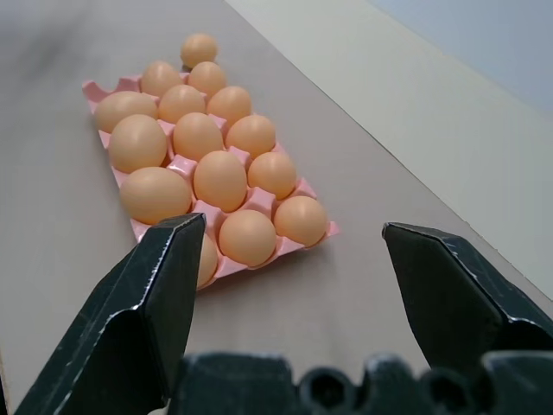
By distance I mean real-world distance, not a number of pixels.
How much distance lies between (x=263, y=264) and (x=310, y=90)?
0.300 metres

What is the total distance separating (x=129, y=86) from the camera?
33.0 cm

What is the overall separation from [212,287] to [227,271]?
0.095ft

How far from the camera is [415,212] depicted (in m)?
0.332

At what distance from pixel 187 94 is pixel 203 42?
137 millimetres

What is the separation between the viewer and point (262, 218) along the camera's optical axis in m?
0.233

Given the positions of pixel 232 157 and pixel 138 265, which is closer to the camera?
pixel 138 265

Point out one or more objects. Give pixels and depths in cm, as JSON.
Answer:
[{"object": "carton", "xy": [96, 88], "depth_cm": 32.3}]

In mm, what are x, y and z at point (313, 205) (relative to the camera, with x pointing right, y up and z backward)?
(31, 1, -257)

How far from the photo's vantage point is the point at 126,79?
329mm

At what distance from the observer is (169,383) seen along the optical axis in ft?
0.214

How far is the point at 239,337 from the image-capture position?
0.213 metres

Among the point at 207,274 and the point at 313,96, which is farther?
the point at 313,96

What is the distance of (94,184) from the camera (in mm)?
278

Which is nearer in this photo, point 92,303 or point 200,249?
point 92,303

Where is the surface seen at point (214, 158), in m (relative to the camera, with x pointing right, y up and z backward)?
(-0.043, 0.036, -0.256)

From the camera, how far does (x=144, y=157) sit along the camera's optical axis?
0.817 feet
